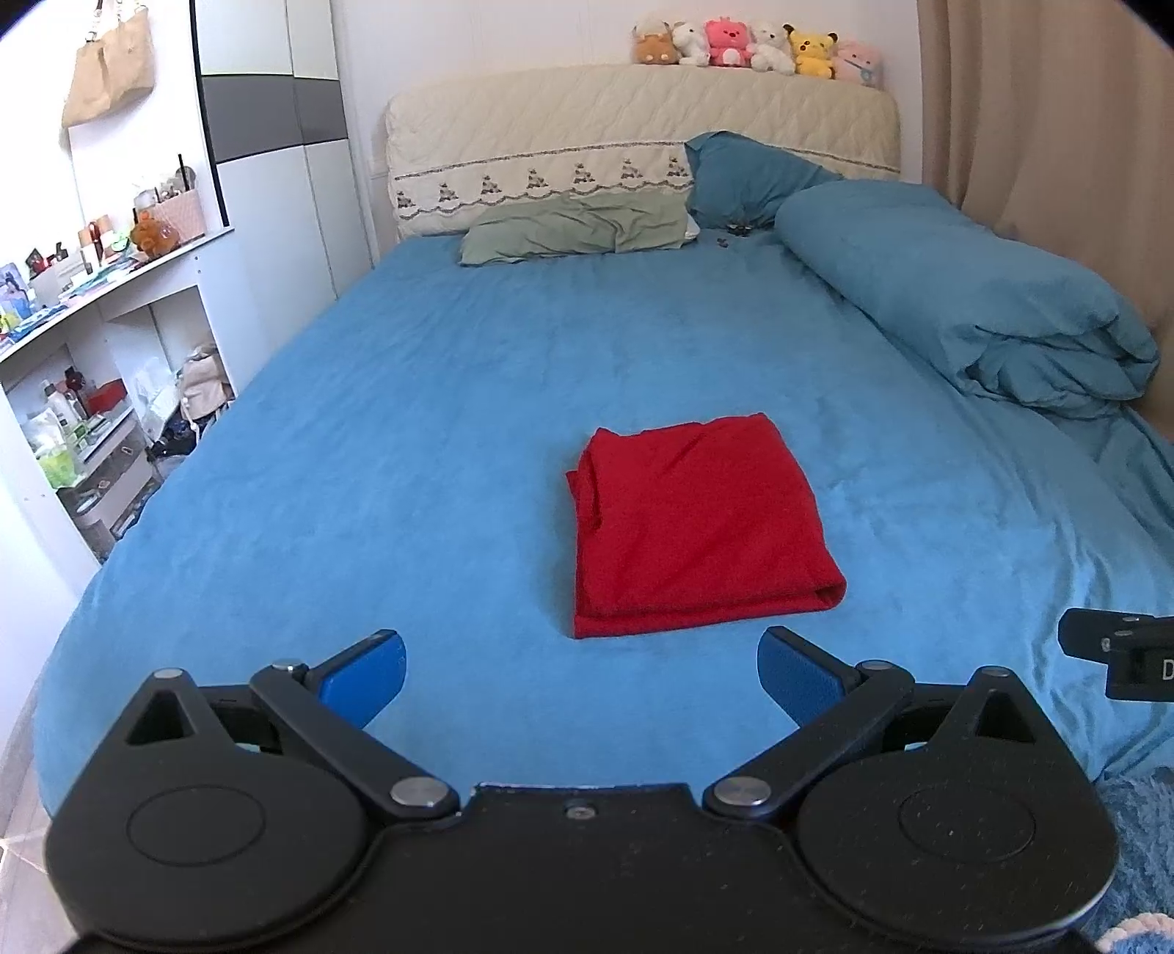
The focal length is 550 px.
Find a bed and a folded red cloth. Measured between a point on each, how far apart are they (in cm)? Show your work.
Bed: at (367, 441), depth ≈ 66.9 cm
Folded red cloth: at (698, 522), depth ≈ 47.3 cm
Gap across the image ≈ 39.4 cm
Depth gap = 66.9 - 47.3 = 19.6 cm
Straight-line distance = √(gap across the image² + depth gap²) = √(39.4² + 19.6²) = 44.0 cm
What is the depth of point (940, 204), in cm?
96.8
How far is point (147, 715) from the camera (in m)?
0.07
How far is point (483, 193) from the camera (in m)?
1.57
